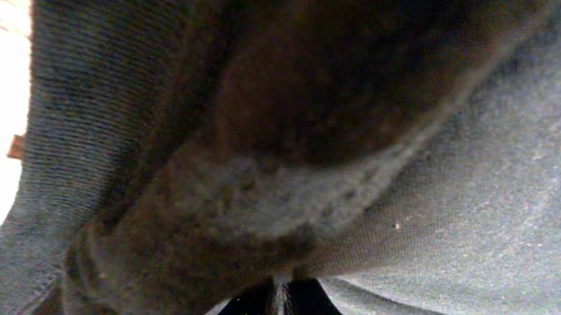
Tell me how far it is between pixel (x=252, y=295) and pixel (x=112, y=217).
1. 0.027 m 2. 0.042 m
2. 0.042 m
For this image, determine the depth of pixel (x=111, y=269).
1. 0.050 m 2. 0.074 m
2. 0.074 m
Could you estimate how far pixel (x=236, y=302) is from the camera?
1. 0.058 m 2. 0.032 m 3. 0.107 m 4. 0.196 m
1. 0.058 m
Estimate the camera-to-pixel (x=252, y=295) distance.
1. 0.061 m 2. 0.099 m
1. 0.061 m
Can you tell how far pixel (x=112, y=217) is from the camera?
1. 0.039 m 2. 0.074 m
2. 0.074 m
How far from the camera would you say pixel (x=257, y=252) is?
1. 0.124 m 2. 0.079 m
2. 0.079 m
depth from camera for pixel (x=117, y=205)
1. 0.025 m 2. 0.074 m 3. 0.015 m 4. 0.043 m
2. 0.074 m
